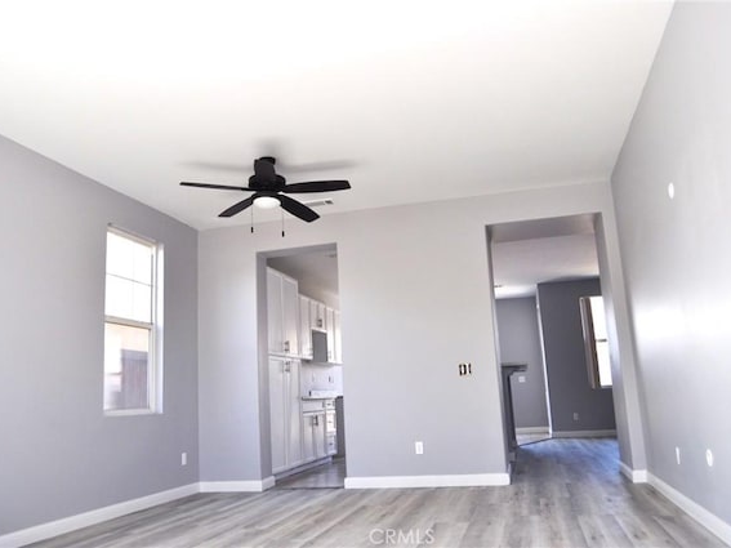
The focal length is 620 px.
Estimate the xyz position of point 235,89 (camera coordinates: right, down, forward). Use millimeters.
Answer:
(-775, -1097, 3689)

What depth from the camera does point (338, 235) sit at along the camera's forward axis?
6105 millimetres

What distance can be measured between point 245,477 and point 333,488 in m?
0.86

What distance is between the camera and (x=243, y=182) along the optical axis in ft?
17.0

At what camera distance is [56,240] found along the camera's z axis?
4494mm

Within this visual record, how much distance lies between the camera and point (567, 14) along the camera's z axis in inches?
122

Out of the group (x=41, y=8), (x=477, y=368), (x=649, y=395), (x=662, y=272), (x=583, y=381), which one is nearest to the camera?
(x=41, y=8)

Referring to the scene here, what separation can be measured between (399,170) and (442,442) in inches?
95.1

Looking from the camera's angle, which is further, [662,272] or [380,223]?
[380,223]

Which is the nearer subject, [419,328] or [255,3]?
[255,3]

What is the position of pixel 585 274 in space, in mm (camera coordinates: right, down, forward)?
(3637, 0, 10238)

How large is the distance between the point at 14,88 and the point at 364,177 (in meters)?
2.61

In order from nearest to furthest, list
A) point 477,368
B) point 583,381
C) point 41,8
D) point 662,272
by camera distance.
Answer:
point 41,8 → point 662,272 → point 477,368 → point 583,381

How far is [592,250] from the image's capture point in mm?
8527

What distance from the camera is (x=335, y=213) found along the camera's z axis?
241 inches

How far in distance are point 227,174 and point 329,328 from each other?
4.44 meters

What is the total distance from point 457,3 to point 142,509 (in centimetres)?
441

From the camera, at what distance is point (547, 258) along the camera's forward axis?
349 inches

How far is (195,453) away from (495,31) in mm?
4662

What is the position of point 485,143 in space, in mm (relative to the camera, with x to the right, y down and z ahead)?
(897, -974, 4642)

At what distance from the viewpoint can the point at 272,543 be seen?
11.7 ft

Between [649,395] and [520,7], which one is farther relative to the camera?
[649,395]

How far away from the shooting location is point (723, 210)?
2.58m
